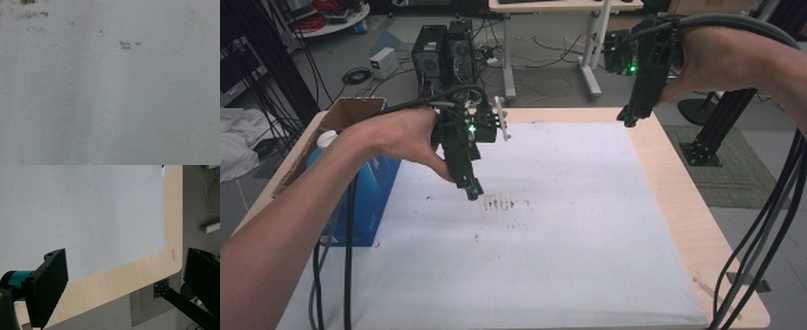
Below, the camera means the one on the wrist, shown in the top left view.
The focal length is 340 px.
Question: What's the camera's distance to the point at column 96, row 74?
Answer: Its depth is about 0.259 m.

Question: Is the separation between the point at column 205, row 96 and the camera under 0.5 m? Return a boolean.
Answer: True

Question: Estimate the true distance between the point at column 96, row 74 and the point at column 13, row 139.
Answer: It comes to 0.085 m.

